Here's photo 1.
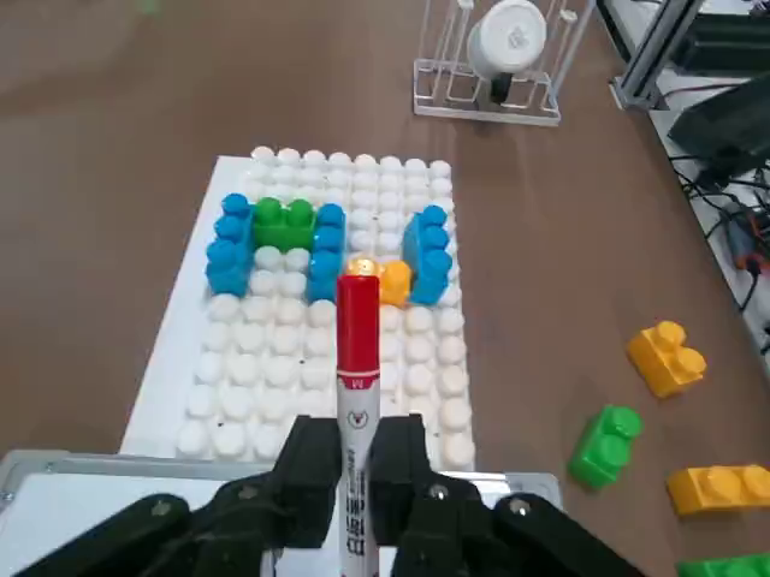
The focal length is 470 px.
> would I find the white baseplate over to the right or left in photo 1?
Left.
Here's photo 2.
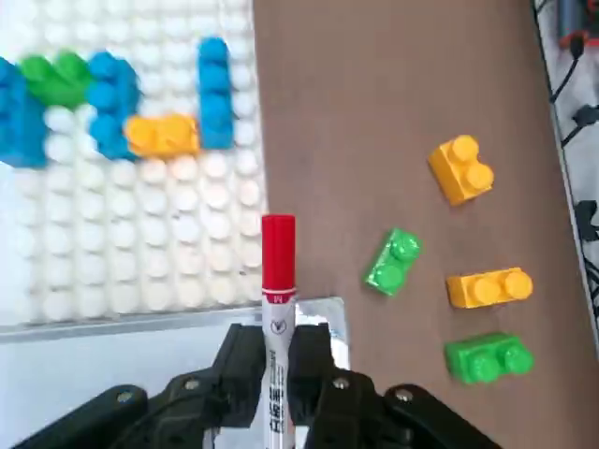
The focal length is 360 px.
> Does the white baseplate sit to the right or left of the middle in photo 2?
Left.
